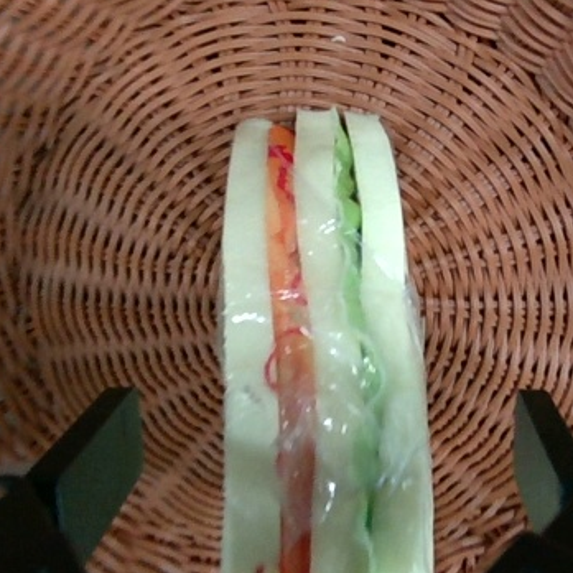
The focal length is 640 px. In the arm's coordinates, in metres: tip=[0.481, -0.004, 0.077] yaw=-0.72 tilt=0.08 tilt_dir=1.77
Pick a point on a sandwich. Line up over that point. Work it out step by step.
Sandwich: pixel (326, 351)
Spot straight below the gripper: (332, 400)
Gap right in the picture ≈ 0.000 m
Gap up in the picture ≈ 0.017 m
Picture right, in the arm's axes = (cos(yaw), sin(yaw)) = (cos(-0.72), sin(-0.72)) = (0.752, -0.659)
Picture up, in the arm's axes = (-sin(yaw), cos(yaw)) = (0.659, 0.752)
Move = gap right * picture right + gap up * picture up = 0.000 * (0.752, -0.659) + 0.017 * (0.659, 0.752) = (0.011, 0.013) m
Target = tip + move = (0.481, -0.004) + (0.011, 0.013) = (0.492, 0.009) m
Length of the move = sqrt(0.011^2 + 0.013^2) = 0.017 m
Lined up before the move (within 0.02 m)? 0.017 < 0.02, so yes
